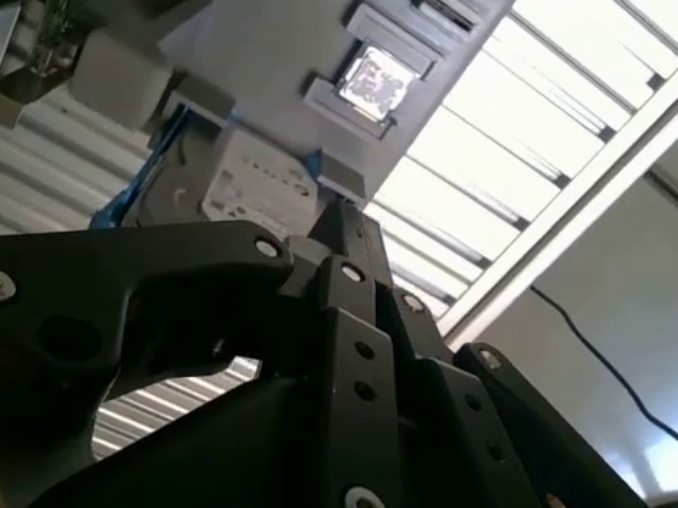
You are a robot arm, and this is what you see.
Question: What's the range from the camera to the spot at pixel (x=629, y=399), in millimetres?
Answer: 1392 millimetres.

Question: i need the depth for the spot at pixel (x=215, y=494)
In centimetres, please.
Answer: 6.5 centimetres.

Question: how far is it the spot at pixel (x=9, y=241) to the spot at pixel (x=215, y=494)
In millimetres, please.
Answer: 46 millimetres.

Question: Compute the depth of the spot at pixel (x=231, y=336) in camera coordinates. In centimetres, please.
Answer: 10.5 centimetres.

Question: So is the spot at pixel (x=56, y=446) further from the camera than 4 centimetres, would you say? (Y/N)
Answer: Y.

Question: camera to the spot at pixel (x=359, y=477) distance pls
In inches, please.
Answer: 2.6 inches.

